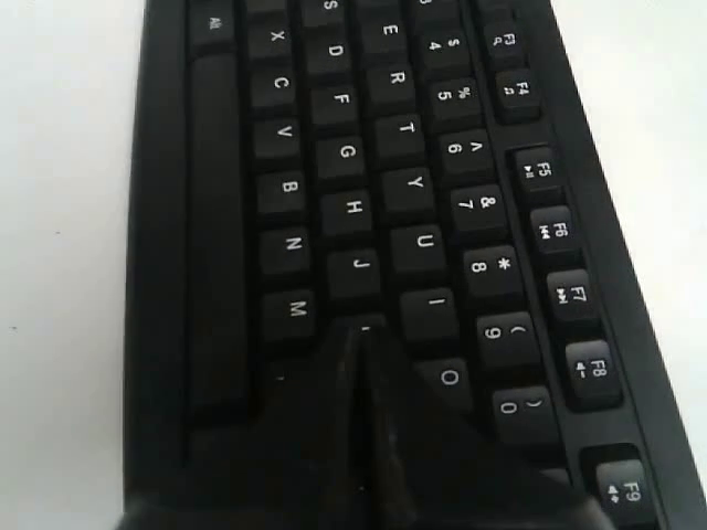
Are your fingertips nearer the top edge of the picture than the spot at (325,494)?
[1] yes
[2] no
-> 1
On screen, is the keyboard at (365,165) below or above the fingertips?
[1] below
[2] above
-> 2
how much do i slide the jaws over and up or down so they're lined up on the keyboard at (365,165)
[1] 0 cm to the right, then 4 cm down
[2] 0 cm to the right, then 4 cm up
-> 2
